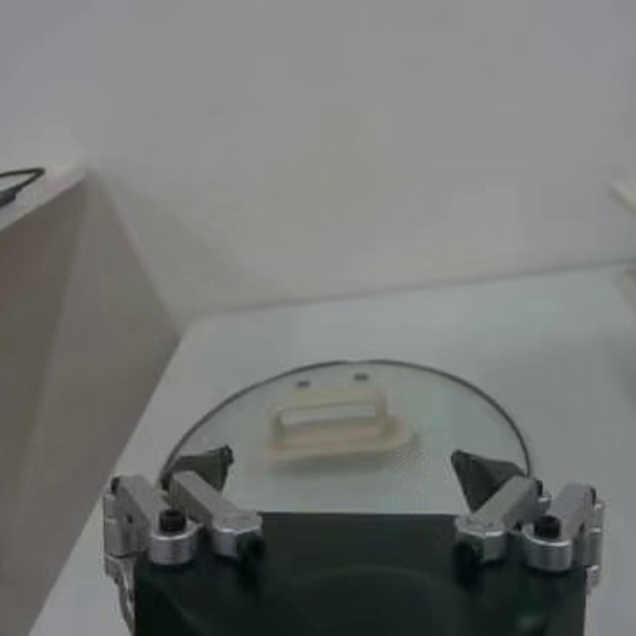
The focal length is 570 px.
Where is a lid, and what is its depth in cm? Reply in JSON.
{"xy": [344, 431], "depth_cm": 40.5}
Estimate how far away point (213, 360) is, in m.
0.60
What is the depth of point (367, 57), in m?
0.56
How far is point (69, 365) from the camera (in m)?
0.75
